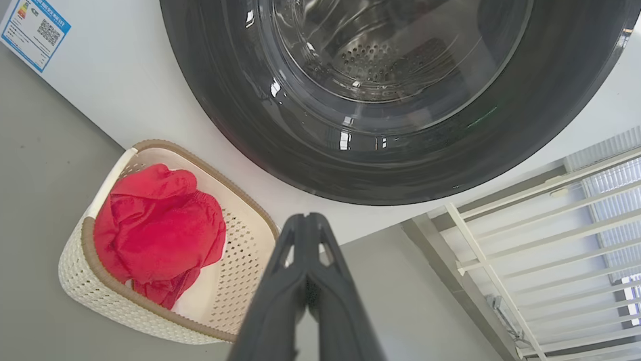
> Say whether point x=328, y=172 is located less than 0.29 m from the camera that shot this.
Nope
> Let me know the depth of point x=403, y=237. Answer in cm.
Depth: 165.8 cm.
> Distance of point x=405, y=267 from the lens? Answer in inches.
It's 59.5 in away.
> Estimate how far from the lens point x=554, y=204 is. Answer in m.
I'd estimate 1.681 m.
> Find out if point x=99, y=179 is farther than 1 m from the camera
Nope
